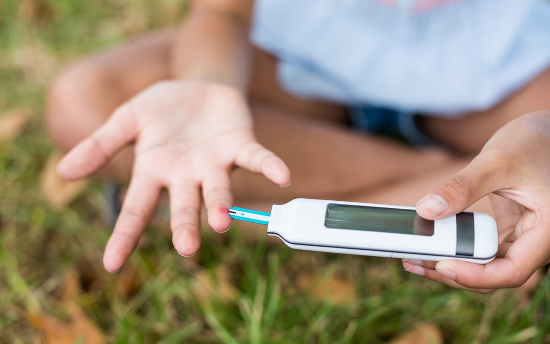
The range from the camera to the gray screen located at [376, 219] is 43 centimeters.
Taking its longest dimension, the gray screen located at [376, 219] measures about 6 centimeters.
